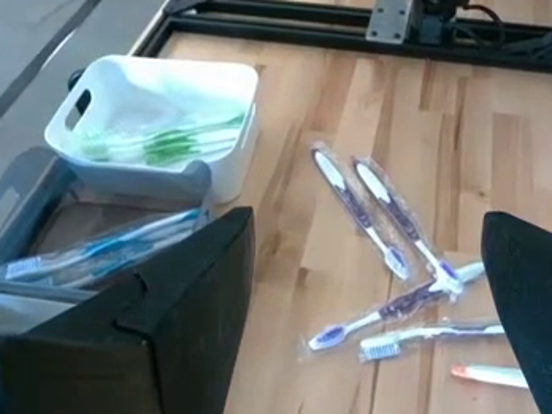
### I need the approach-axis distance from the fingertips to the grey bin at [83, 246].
In the gripper's forward direction, the gap from the tips to the grey bin at [83, 246] measures 317 millimeters.

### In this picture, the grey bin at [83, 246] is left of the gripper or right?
The side of the gripper that the grey bin at [83, 246] is on is the left.

